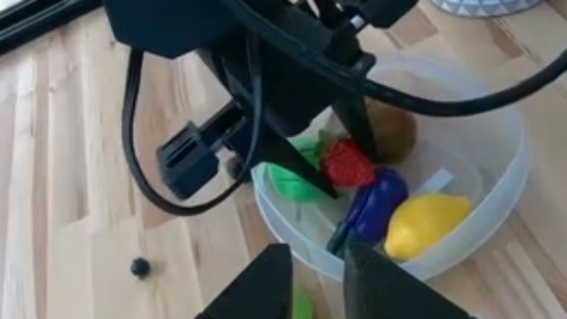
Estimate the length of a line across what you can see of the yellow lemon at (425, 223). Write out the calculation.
Real span ~ 3.2 cm
Endpoints: (408, 199), (438, 241)
Span in pixels = sqrt((438 - 408)**2 + (241 - 199)**2) = 52 px
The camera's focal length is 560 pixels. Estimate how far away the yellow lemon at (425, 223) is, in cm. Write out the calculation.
Depth = focal length * real span / span in pixels = 560 * 3.2 / 52 = 34.5 cm
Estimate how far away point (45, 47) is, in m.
0.695
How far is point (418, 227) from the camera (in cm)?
32.9
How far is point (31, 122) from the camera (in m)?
0.612
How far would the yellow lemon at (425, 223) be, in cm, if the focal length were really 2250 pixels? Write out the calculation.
Depth = focal length * real span / span in pixels = 2250 * 3.2 / 52 = 138.5 cm
